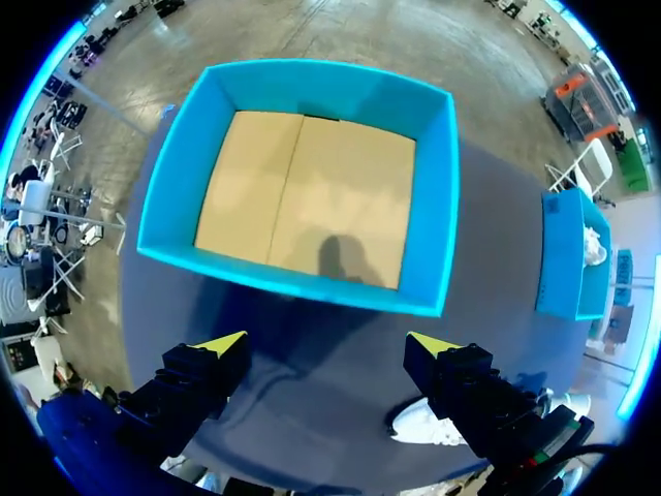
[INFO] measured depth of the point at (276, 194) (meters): 0.341
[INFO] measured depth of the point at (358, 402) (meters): 0.338
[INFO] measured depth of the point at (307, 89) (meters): 0.272
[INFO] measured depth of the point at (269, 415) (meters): 0.335
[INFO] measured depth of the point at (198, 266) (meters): 0.201
